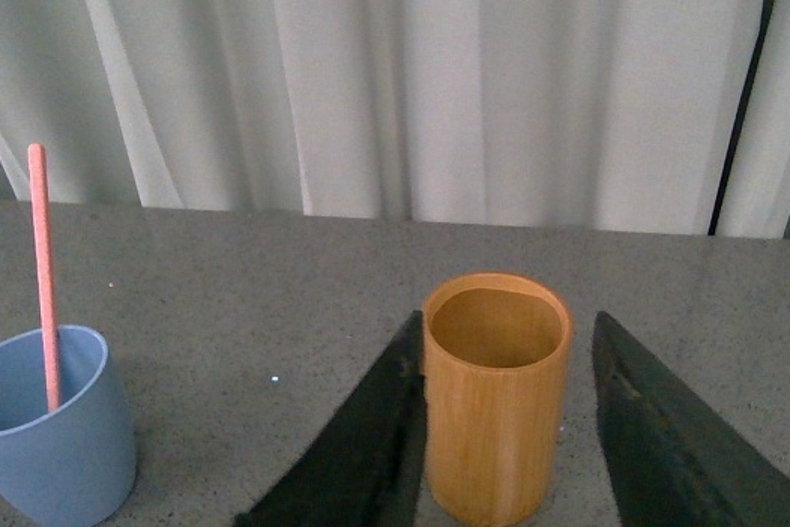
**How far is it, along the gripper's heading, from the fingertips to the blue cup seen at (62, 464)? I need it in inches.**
Approx. 5 inches.

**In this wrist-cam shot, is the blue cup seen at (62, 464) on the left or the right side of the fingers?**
Looks like left.

